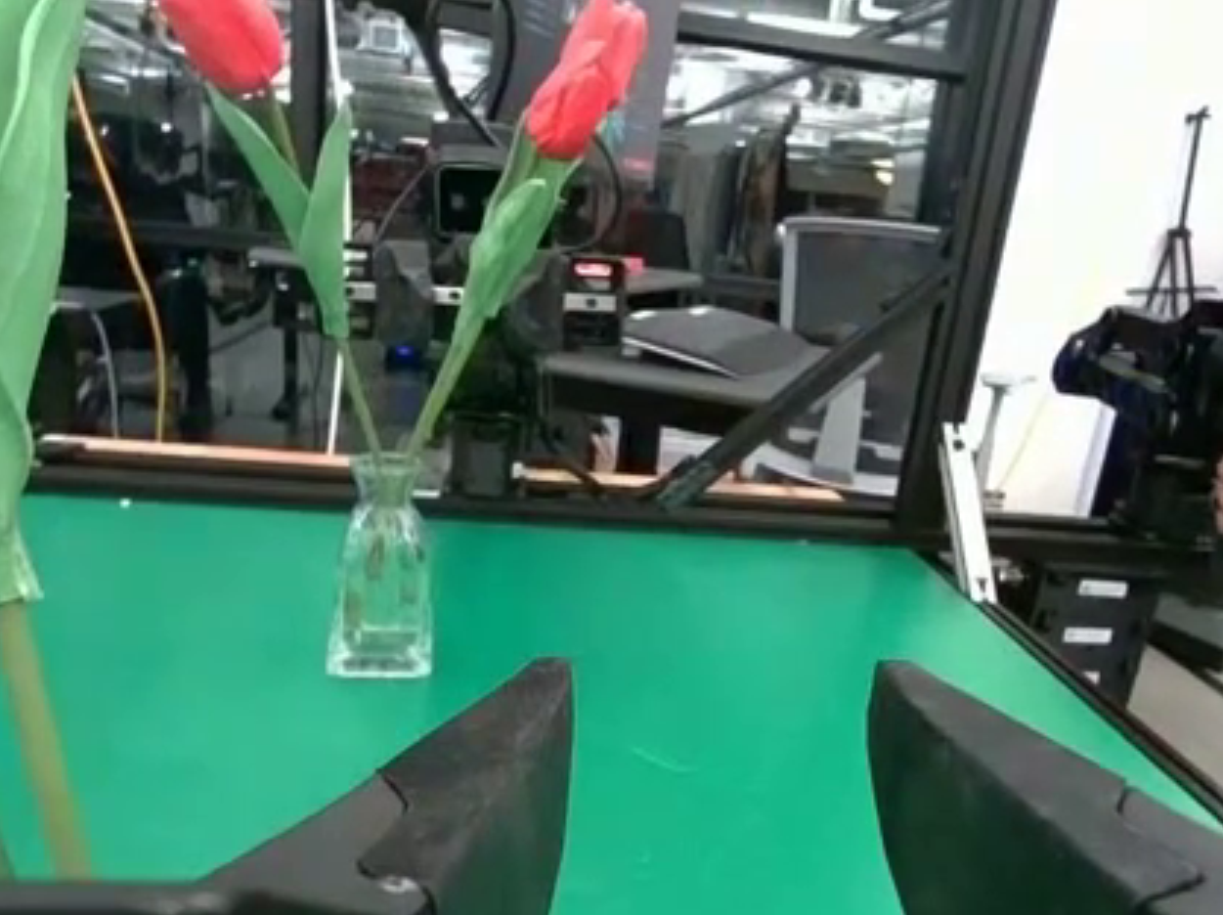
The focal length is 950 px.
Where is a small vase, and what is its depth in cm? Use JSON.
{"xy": [379, 623], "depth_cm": 49.6}
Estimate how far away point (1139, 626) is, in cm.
83.7
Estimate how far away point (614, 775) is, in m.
0.44
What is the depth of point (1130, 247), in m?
3.29
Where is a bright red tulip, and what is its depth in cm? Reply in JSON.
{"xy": [250, 36], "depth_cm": 33.5}
